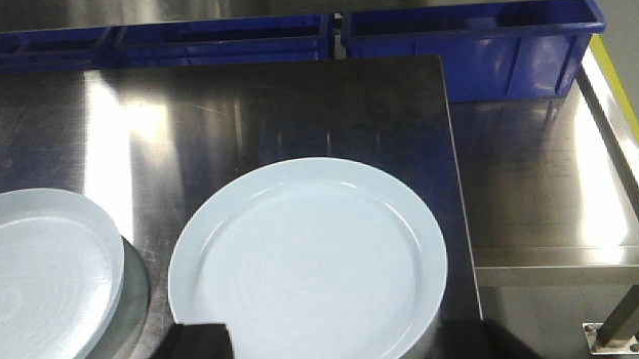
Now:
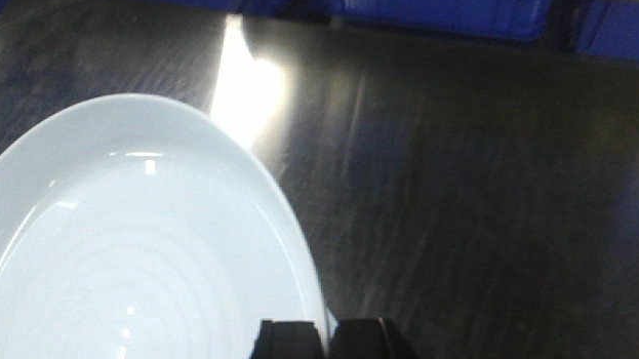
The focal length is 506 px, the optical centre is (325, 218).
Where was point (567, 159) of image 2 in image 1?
[259, 111]
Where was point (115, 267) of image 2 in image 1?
out of view
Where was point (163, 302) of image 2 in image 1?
out of view
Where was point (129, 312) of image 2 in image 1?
out of view
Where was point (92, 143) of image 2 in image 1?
out of view
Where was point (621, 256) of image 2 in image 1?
[287, 150]
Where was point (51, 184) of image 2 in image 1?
out of view
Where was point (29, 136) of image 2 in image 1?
out of view
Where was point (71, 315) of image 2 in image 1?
out of view
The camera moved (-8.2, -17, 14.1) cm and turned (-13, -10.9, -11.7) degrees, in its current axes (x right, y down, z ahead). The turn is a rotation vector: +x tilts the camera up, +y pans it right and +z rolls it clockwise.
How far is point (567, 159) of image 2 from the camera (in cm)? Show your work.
Match in image 1: (259, 111)
Lens distortion: small
Corrected for the turn = (259, 111) rotated by (13, 10.9, 11.7) degrees = (391, -19)
Shift in y = -19 − 159 = -178 px
Pixels from centre = -19 − 218 = -237 px
Depth = (focal length × move down − pixels from centre × move ahead) / shift = (506 × (-17) − (-237) × 14.1) / (-178) = (-8602 − (-3341.7)) / (-178) = -5260.3 / (-178) = 29.6 cm
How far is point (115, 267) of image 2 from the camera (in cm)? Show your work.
Match in image 1: out of view, so can't triangulate
Depth ≈ 16.6 cm
